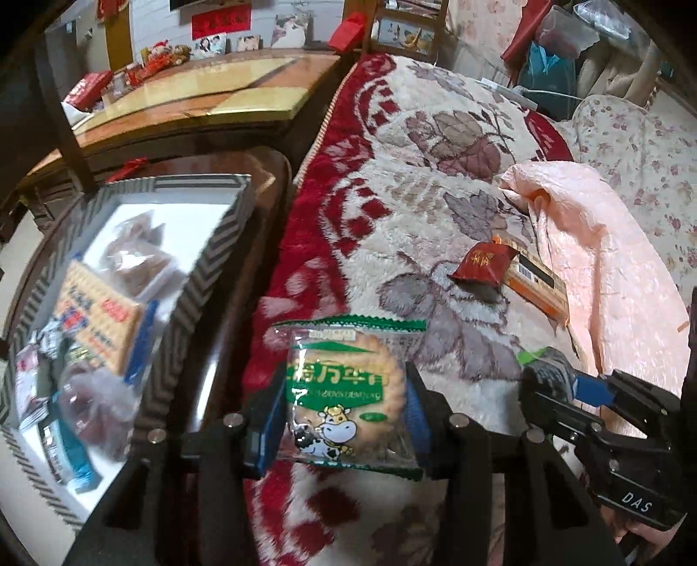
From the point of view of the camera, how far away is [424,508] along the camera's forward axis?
13.4 centimetres

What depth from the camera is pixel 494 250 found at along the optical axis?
0.708 feet

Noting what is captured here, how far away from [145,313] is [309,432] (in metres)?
0.142

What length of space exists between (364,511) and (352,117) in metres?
0.482

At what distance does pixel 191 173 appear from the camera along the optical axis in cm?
27.0

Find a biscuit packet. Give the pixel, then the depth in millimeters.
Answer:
[344,392], 96 millimeters

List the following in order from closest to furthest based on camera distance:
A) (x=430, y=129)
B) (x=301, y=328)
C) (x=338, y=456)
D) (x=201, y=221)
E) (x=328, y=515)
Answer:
(x=338, y=456)
(x=301, y=328)
(x=328, y=515)
(x=201, y=221)
(x=430, y=129)

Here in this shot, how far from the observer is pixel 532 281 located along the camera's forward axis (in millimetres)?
225

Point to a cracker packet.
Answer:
(98, 318)

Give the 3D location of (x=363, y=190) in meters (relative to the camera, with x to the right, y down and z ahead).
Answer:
(0.021, -0.124, 0.285)

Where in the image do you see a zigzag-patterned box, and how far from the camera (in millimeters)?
(205, 279), 172 millimeters

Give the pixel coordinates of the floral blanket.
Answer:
(436,183)

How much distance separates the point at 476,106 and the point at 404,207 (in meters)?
0.312

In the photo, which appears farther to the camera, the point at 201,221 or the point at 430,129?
the point at 430,129

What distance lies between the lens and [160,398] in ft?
0.419

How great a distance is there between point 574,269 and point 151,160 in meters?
0.831

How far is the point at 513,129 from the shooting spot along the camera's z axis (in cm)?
34.2

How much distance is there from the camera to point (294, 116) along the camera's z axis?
1.298 ft

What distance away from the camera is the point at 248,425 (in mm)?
75

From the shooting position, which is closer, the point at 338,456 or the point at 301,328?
the point at 338,456

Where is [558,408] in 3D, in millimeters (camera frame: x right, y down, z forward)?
(111, 56, 98)
